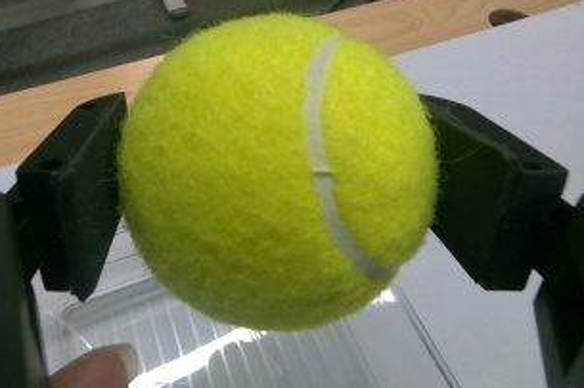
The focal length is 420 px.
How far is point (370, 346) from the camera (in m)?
0.227
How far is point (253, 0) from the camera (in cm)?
160.5
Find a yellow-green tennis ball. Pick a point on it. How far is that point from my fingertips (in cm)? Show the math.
Where the fingertips would meet: pixel (259, 140), depth ≈ 10.8 cm
Yellow-green tennis ball: pixel (278, 167), depth ≈ 7.4 cm
Ahead = object depth - fingertip depth = 7.4 - 10.8 = -3.4 cm
Right of the fingertips ≈ 0.2 cm
Down from the fingertips ≈ 0.6 cm
Total distance = sqrt(ahead^2 + right^2 + down^2) = sqrt((-3.4)^2 + 0.2^2 + 0.6^2) = 3.5 cm
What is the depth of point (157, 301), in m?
0.237
